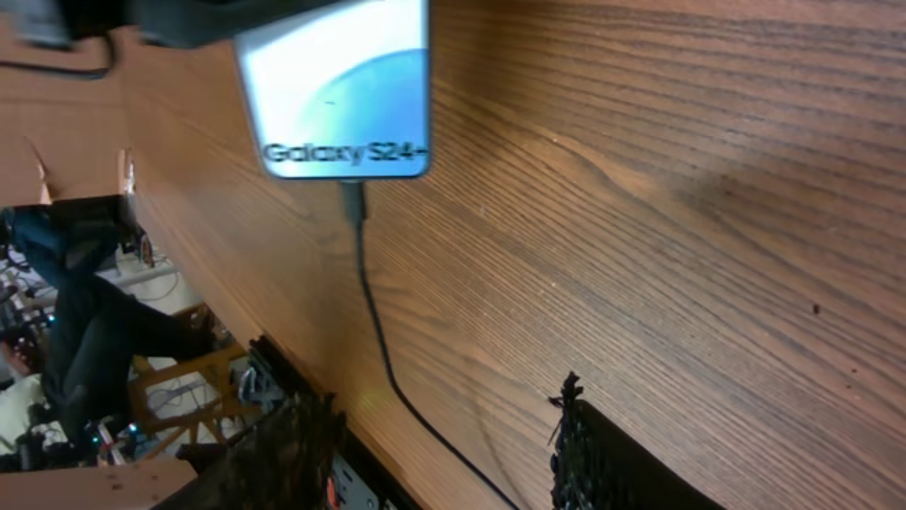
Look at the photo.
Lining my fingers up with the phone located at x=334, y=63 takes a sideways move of 1.8 inches to the left.
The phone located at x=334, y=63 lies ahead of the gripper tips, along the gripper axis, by 4.7 inches.
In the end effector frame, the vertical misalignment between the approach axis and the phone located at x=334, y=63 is 2.5 inches up.
